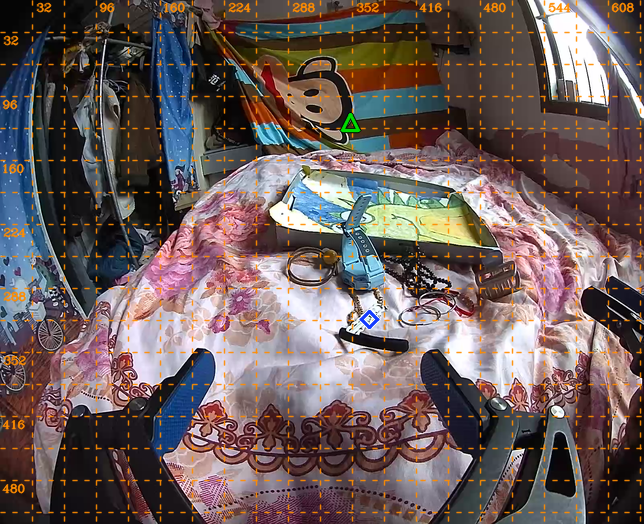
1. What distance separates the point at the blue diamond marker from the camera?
247 mm
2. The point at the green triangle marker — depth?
1432 mm
